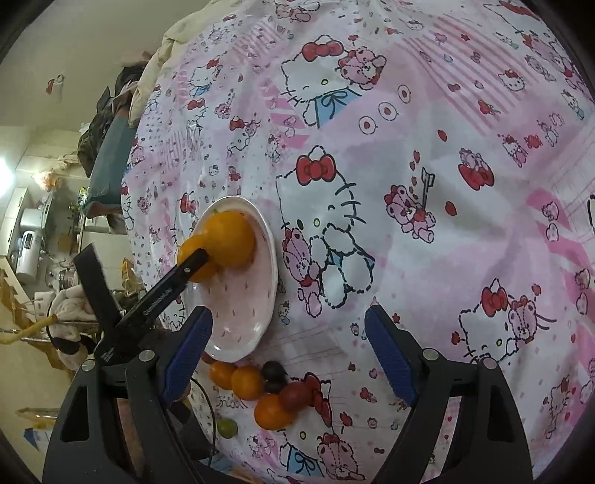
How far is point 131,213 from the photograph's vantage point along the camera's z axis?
18.68 inches

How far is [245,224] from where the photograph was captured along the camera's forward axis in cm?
24.2

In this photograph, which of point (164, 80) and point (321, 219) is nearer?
point (321, 219)

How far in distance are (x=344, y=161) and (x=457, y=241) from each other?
0.349 feet

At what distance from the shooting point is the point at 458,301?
11.2cm

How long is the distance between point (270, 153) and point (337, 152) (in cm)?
9.0

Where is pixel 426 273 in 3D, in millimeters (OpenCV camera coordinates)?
(92, 17, 134)

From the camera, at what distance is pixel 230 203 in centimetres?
26.8

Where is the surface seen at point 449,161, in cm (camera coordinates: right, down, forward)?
(10.9, -5.9, 11.9)

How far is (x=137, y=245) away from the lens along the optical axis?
48.4cm

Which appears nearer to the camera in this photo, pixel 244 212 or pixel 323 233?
pixel 323 233

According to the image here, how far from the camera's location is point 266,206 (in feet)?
0.80

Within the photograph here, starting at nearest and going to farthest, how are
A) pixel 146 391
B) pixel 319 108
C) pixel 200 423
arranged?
pixel 146 391 → pixel 319 108 → pixel 200 423

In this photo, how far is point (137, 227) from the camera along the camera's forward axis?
1.580 ft

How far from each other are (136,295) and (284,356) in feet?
7.40

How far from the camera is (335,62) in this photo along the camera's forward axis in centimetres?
17.9

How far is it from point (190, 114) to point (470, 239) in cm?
46.5
